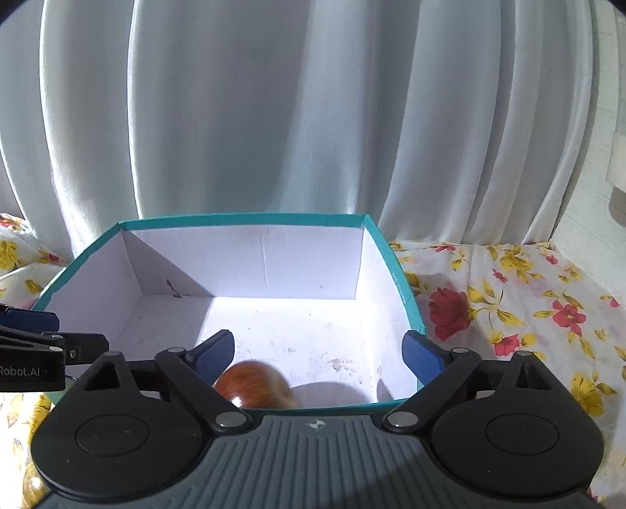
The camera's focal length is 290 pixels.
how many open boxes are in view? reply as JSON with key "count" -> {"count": 1}
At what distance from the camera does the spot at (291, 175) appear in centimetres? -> Roughly 36.9 cm
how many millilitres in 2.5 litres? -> 2500 mL
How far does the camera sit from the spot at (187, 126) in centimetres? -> Roughly 30.0 cm
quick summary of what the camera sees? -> A black gripper with blue fingertip pads is in front of an open white box with teal edges holding a shiny reddish-brown round object, on a floral cloth with a pale grey curtain behind.
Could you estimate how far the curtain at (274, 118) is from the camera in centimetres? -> Roughly 32.2 cm
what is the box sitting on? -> a floral-patterned cloth
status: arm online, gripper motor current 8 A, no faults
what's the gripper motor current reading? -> 8 A
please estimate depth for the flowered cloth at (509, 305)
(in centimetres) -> Roughly 31.9 cm
